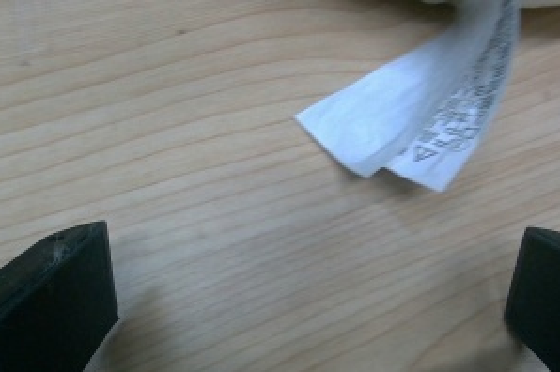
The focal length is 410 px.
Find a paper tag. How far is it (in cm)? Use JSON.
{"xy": [403, 121], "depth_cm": 11.7}
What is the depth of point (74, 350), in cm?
7.3
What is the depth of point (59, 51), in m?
0.141
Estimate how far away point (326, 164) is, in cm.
11.8
